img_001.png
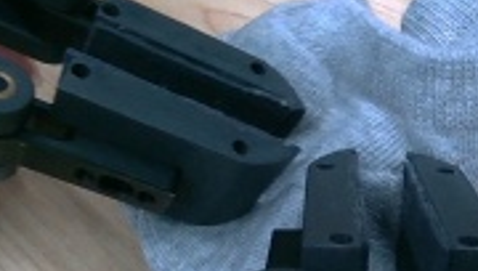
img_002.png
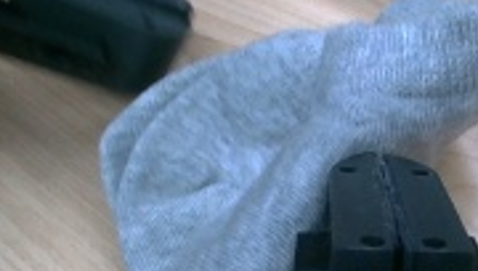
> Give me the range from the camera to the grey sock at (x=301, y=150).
Approx. 96 mm.
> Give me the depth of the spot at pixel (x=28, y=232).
Approx. 154 mm.
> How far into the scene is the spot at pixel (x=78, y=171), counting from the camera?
Approx. 163 mm.
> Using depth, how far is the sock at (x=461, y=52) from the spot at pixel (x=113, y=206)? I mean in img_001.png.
Approx. 87 mm.
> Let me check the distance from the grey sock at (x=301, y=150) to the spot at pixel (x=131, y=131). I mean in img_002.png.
Approx. 45 mm.
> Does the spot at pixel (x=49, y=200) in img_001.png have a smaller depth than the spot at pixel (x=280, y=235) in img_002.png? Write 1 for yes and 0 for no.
0
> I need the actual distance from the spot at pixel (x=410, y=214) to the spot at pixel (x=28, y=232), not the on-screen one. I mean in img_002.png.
Approx. 110 mm.
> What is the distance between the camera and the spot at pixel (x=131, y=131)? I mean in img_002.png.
Approx. 127 mm.
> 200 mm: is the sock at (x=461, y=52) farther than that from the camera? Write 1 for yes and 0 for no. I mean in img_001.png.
0
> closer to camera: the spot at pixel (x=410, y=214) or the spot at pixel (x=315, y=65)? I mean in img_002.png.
The spot at pixel (x=410, y=214).
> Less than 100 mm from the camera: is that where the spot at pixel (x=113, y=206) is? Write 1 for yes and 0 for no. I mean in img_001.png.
0
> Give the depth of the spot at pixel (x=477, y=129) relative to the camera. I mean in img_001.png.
Approx. 88 mm.
